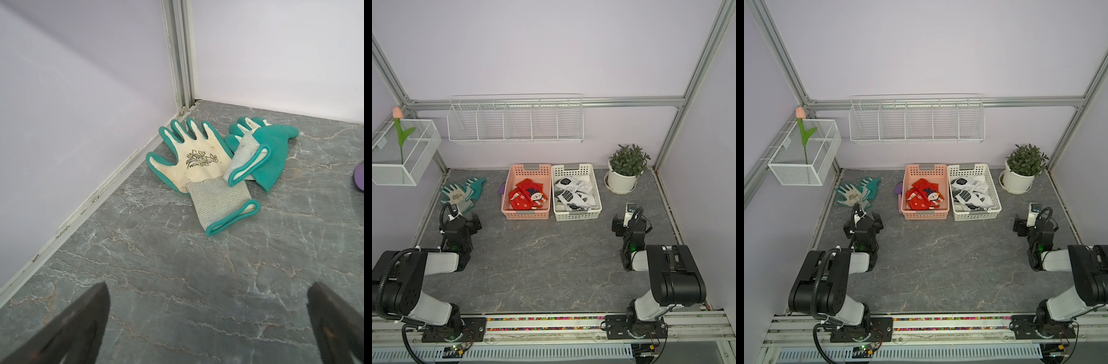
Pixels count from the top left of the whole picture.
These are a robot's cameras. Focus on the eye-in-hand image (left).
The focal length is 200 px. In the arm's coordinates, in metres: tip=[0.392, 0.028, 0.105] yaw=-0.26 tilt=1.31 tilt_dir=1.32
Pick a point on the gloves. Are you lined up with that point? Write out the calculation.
Gloves: at (203, 161)
Where the gripper would land if lowered vertically: (210, 347)
Offset right in the picture ≈ -0.003 m
Offset up in the picture ≈ 0.194 m
Picture right, in the arm's axes = (cos(yaw), sin(yaw)) = (cos(-0.26), sin(-0.26)) = (0.966, -0.257)
Picture up, in the arm's axes = (-sin(yaw), cos(yaw)) = (0.257, 0.966)
Move = offset right × picture right + offset up × picture up = -0.003 × (0.966, -0.257) + 0.194 × (0.257, 0.966) = (0.047, 0.188) m
Goal = tip + move = (0.392, 0.028) + (0.047, 0.188) = (0.439, 0.216) m
Distance to move = √(0.047² + 0.188²) = 0.194 m
Lined up (within 0.02 m)? 0.194 ≥ 0.02, so no
